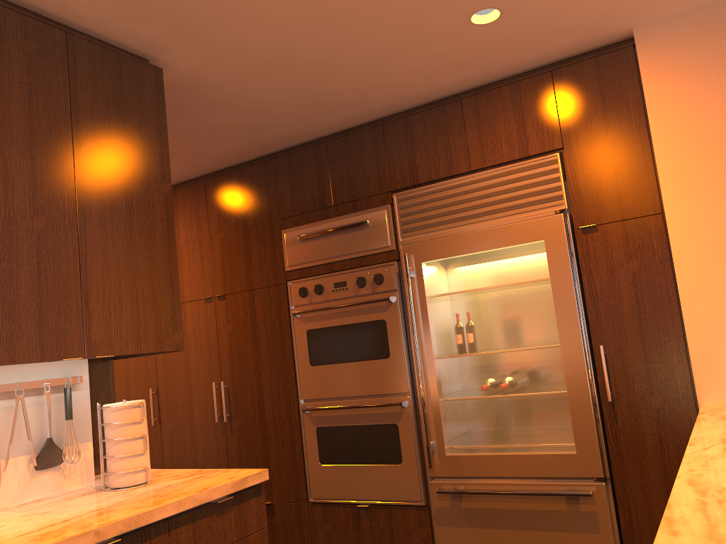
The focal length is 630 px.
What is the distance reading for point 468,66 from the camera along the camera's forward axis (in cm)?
304

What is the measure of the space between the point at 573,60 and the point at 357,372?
77.7 inches

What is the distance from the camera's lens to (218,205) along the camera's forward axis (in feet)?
13.6

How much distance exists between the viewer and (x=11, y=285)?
1933mm

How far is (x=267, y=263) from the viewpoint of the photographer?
154 inches

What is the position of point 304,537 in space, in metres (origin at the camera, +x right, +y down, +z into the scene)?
(-0.34, 1.55, 3.68)

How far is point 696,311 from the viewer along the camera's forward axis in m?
2.67

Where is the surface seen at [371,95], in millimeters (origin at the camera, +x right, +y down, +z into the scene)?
(42, -915, 3252)

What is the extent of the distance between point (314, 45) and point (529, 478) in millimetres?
2236

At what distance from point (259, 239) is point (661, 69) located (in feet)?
7.88

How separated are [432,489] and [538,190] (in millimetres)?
1615

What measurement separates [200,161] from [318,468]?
2029 mm

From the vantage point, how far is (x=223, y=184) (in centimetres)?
414

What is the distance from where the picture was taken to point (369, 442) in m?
3.48

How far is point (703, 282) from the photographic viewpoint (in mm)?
2661

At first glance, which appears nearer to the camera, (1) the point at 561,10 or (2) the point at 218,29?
(2) the point at 218,29

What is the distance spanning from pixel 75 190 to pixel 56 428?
872 mm

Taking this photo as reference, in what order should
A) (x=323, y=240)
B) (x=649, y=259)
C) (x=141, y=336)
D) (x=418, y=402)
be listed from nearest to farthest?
(x=141, y=336), (x=649, y=259), (x=418, y=402), (x=323, y=240)

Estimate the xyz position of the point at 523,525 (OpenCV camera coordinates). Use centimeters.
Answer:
(77, 122, 301)

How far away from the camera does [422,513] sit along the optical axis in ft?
10.9

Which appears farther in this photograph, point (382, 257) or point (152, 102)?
point (382, 257)

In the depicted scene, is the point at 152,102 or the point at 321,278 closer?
the point at 152,102

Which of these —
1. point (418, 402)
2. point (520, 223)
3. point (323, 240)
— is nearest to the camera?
point (520, 223)
